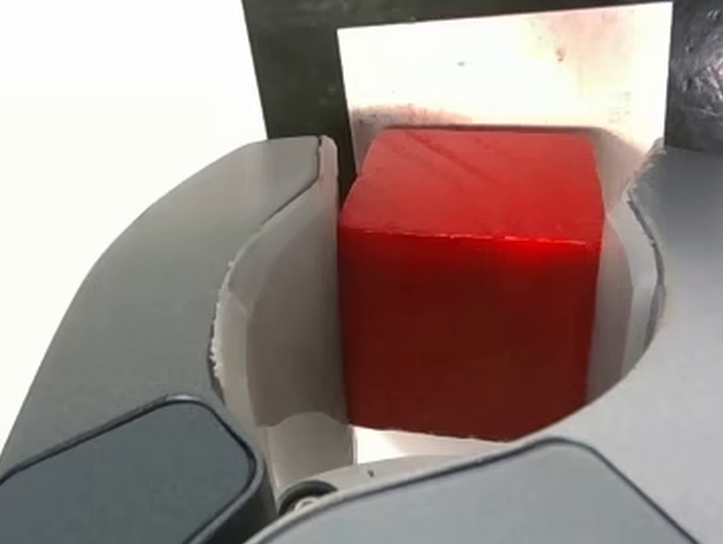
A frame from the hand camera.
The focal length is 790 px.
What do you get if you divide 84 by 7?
84 divided by 7 is 12.
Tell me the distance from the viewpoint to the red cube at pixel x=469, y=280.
From the viewpoint of this photo, the red cube at pixel x=469, y=280 is 115 millimetres away.
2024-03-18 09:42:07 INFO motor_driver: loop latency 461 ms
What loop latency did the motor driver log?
The motor driver logged a loop latency of 461 ms.
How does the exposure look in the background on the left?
Very bright and washed out.
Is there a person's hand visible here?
No, none is visible.
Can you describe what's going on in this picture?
A red block sits between the two grey fingers of a gripper, seen from close up. Behind it is a pale, shiny rectangular patch bordered by a dark area, and the left side of the background is bright white.
